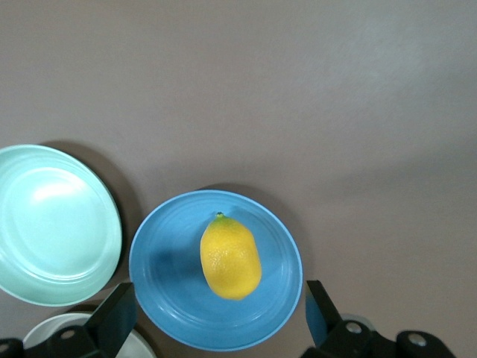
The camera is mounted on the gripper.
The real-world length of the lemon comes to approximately 8.7 cm.
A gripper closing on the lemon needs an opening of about 5.5 cm.
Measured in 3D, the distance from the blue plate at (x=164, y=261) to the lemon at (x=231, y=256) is 10.3 cm.
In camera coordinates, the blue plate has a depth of 33.4 cm.
